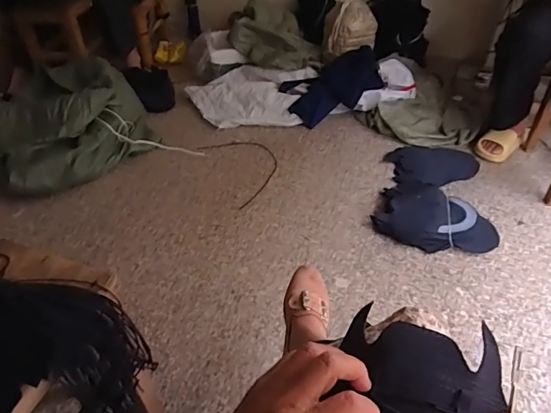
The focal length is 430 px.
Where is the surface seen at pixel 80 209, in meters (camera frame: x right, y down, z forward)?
(-0.572, 0.008, 1.251)

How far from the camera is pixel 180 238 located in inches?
46.28

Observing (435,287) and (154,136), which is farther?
(154,136)

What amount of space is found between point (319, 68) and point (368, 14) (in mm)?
265

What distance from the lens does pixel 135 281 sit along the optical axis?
106.4 centimetres

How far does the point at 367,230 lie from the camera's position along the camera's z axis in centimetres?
120.8

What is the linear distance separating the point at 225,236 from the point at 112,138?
0.516m

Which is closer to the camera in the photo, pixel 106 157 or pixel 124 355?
pixel 124 355

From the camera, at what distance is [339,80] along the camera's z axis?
1.623 metres

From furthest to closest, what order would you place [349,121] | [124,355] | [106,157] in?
[349,121] → [106,157] → [124,355]

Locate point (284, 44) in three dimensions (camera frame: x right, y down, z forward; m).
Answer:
(0.035, -0.626, 1.658)

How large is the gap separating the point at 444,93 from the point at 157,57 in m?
1.232

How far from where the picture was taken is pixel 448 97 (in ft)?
5.498

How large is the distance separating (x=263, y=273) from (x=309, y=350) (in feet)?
2.575

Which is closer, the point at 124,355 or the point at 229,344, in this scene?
the point at 124,355

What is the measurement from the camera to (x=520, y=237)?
118.3cm

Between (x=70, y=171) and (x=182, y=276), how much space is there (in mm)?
487

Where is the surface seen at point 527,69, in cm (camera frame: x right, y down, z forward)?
(73.1, -39.8, 127.1)

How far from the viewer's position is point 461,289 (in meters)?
1.060

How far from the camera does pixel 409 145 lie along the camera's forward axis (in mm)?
1484

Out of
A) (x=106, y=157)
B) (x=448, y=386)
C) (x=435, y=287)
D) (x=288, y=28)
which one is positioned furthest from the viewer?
(x=288, y=28)

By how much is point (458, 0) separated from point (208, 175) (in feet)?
5.259

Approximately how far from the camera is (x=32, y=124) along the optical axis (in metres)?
1.243
